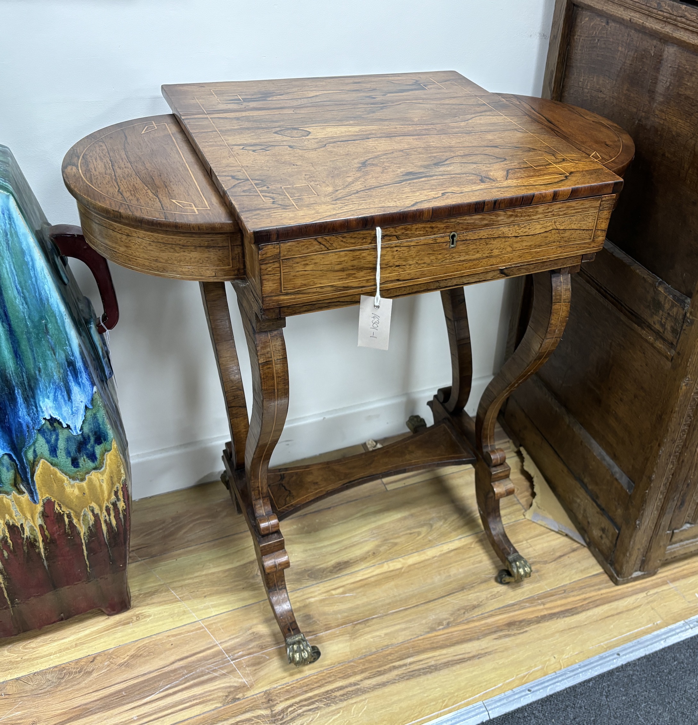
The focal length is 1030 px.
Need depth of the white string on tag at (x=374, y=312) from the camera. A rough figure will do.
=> I'd estimate 1.2 metres.
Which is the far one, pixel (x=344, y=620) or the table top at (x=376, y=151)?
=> Pixel (x=344, y=620) is further.
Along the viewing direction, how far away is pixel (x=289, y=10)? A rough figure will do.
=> About 1.5 metres from the camera.
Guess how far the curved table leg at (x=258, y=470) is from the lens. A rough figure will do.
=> I'd say 1.5 metres.
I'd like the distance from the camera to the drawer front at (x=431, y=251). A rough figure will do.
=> The depth is 1.2 metres.
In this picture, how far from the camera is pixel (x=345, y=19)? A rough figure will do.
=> Roughly 1.5 metres.
